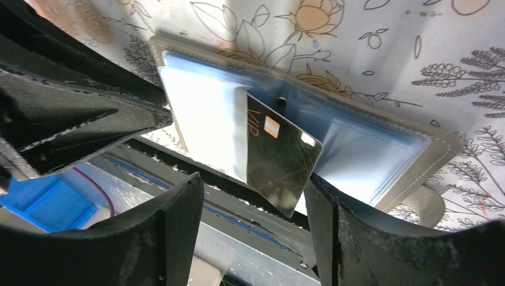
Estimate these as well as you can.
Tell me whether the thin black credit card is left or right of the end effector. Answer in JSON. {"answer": "right"}
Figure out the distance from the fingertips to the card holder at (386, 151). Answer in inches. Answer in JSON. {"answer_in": 2.8}
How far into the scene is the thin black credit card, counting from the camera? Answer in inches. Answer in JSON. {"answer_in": 5.3}
